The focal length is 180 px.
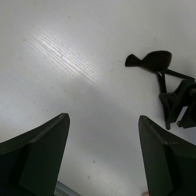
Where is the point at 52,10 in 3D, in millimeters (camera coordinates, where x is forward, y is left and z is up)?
(361, 93, 178)

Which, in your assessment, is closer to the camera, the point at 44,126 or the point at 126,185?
the point at 44,126

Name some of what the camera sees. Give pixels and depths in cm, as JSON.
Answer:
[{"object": "brushes", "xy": [154, 60], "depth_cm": 36.9}]

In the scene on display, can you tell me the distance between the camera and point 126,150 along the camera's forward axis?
16.04 inches

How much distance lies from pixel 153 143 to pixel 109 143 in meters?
0.317

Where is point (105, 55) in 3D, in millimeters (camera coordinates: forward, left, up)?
(380, -16, 91)

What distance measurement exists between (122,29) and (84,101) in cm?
17.7

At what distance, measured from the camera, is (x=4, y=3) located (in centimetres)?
35.2

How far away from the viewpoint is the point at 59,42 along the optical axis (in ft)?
1.211

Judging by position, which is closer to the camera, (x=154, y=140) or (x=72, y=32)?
(x=154, y=140)

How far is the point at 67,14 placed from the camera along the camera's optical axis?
14.36 inches

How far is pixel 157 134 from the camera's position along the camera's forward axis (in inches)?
3.72

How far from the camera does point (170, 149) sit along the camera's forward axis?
0.074m

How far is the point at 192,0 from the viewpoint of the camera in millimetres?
385

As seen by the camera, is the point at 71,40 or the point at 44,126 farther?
the point at 71,40

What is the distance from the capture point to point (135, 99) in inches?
15.63

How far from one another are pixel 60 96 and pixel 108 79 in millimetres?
110

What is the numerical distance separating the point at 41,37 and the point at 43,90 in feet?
0.353
